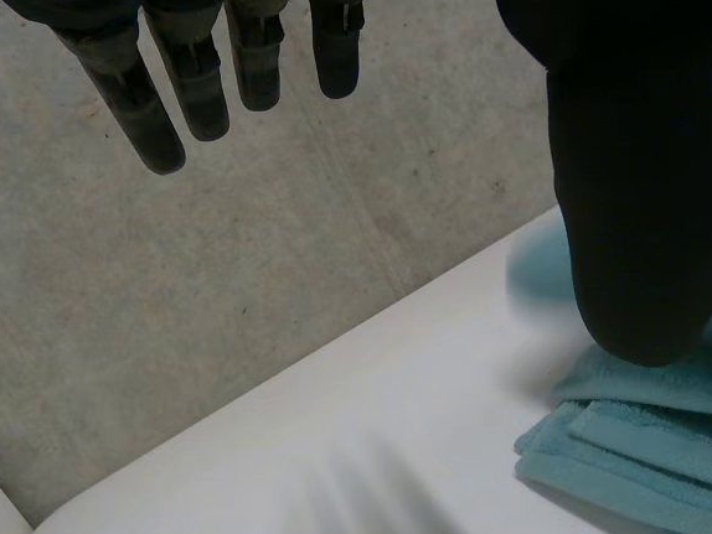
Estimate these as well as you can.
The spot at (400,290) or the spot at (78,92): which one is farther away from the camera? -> That would be the spot at (400,290).
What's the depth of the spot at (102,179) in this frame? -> About 0.597m.
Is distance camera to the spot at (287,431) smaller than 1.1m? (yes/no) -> yes
